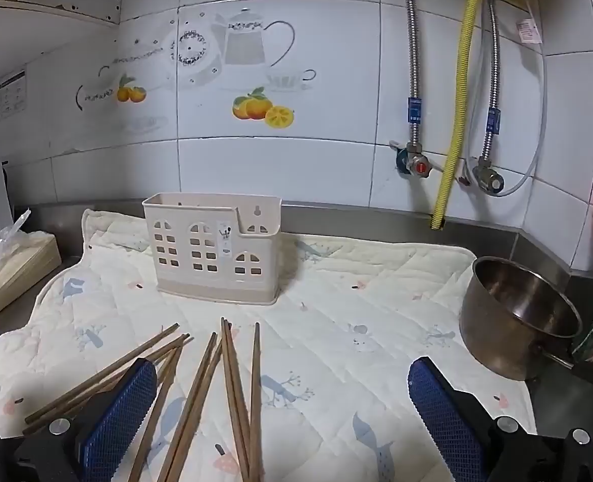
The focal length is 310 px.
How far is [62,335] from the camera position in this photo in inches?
12.79

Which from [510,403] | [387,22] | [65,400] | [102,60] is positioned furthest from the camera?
[102,60]

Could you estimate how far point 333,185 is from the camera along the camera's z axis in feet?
1.672

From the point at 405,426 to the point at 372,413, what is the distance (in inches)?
1.46

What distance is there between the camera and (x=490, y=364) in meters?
0.312

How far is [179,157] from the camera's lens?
0.505m

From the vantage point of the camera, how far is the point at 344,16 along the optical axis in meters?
0.396

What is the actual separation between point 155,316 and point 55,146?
1.512 ft

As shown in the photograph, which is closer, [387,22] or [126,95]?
[387,22]

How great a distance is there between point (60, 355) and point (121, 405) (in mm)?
344

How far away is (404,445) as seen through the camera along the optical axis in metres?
0.228

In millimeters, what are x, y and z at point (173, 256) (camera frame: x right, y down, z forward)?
(-177, 20, 422)

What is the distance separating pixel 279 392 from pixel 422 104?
461 millimetres

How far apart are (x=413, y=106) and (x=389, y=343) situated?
1.117ft

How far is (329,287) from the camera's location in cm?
48.6

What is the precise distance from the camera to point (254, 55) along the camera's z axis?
1.417 feet

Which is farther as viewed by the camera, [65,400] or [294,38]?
[294,38]

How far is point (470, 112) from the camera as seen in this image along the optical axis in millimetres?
412

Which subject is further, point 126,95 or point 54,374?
point 126,95

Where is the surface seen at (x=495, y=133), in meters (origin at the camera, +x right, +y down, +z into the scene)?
(0.317, -0.179, 0.402)

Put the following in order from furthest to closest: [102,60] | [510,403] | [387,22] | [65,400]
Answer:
[102,60] > [387,22] > [510,403] > [65,400]

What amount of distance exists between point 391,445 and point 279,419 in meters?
0.110

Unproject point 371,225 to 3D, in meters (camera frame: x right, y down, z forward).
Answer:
(0.124, -0.027, 0.506)
